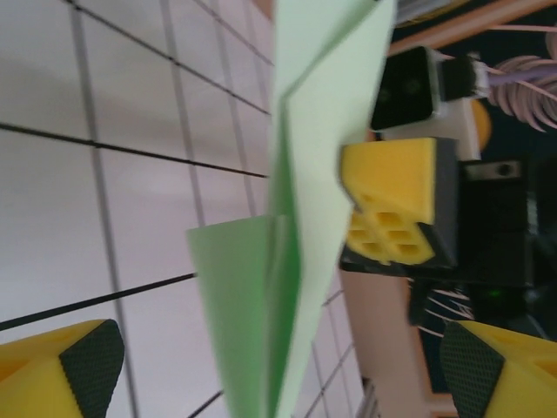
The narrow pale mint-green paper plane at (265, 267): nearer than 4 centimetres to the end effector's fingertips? yes
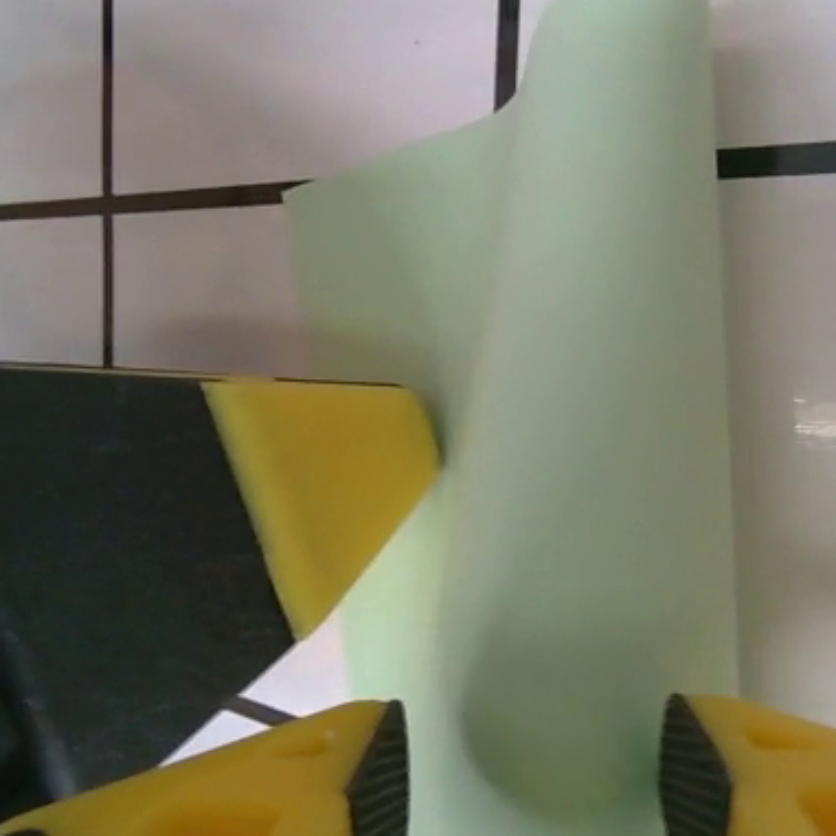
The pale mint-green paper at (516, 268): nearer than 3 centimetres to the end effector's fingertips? no
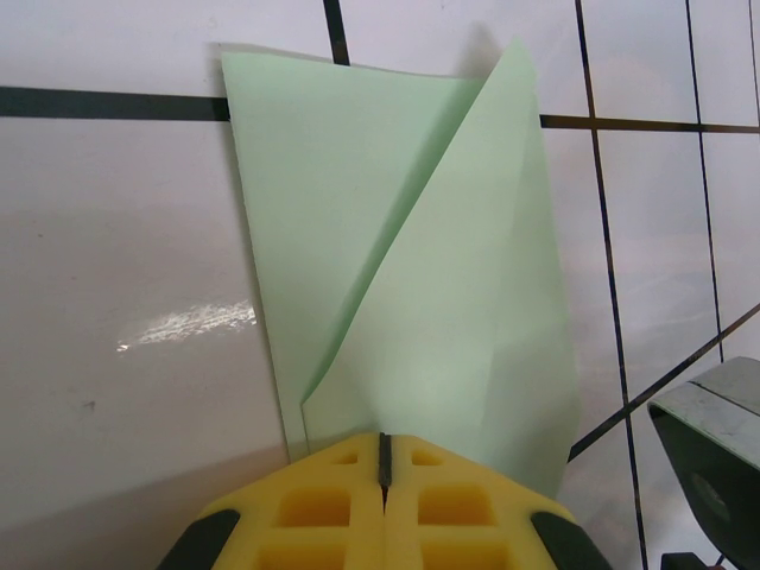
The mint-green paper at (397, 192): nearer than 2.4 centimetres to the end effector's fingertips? no
